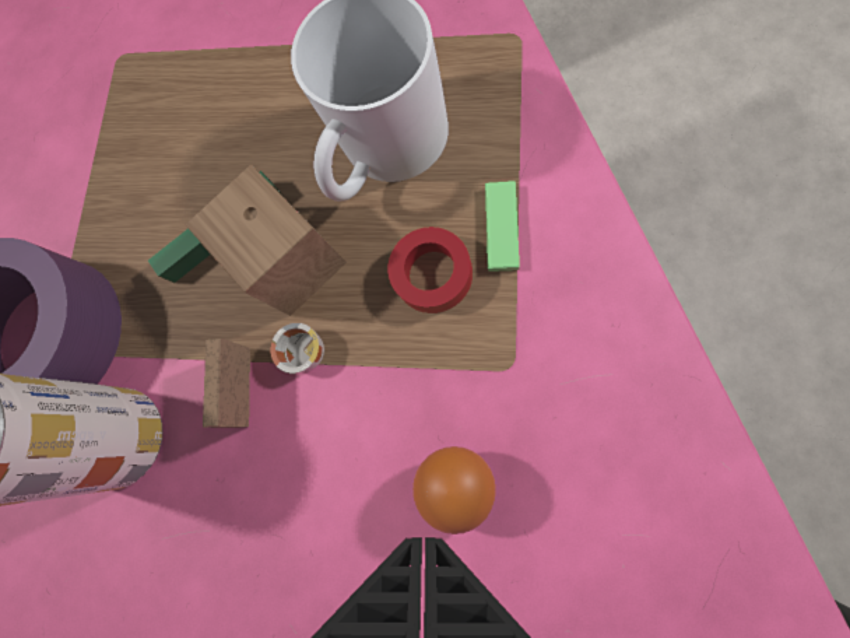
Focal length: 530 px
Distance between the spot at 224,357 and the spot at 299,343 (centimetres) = 5
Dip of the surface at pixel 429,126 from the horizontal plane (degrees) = 88
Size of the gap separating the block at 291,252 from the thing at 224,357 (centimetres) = 3
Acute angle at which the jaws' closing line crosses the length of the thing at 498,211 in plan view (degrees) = 89
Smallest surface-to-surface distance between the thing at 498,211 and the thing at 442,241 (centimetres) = 1
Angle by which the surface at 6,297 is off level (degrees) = 90
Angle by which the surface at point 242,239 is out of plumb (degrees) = 90
